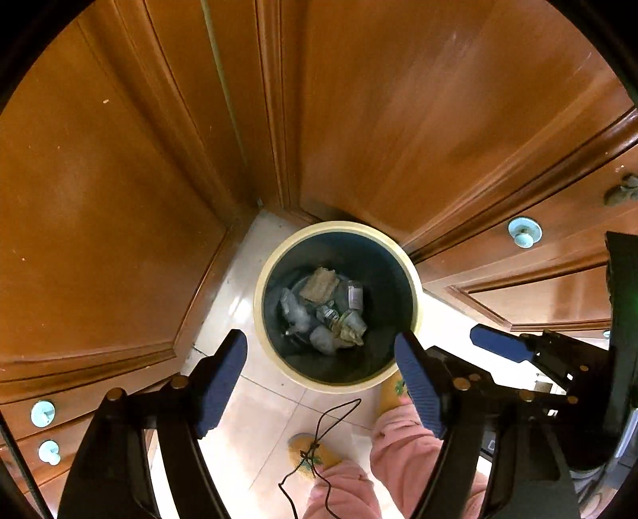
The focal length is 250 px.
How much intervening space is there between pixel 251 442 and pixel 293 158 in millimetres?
598

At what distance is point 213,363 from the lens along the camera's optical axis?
87 mm

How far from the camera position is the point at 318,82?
15.9 cm

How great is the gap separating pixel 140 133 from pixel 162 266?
17.7 cm

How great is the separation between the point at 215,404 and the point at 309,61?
22.3 centimetres

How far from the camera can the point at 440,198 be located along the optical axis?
22.0cm

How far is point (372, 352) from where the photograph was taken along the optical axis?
39.8 centimetres

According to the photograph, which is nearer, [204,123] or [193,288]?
[204,123]

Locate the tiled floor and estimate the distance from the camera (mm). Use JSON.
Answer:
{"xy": [271, 403], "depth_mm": 498}

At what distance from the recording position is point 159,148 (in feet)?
0.559

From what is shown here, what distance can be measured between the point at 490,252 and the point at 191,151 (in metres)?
0.353

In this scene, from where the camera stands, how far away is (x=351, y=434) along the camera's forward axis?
1.641 feet

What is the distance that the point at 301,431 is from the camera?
0.491 m

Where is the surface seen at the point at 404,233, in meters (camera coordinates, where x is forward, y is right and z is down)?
(0.322, 0.120, -0.051)

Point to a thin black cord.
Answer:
(319,436)

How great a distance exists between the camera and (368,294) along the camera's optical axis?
50.5 centimetres

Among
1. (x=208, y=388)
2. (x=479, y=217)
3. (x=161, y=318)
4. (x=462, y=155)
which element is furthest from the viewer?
(x=161, y=318)

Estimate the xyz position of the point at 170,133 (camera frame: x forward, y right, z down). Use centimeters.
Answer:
(17.3, -13.6, -12.7)

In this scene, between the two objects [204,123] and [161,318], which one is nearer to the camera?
[204,123]
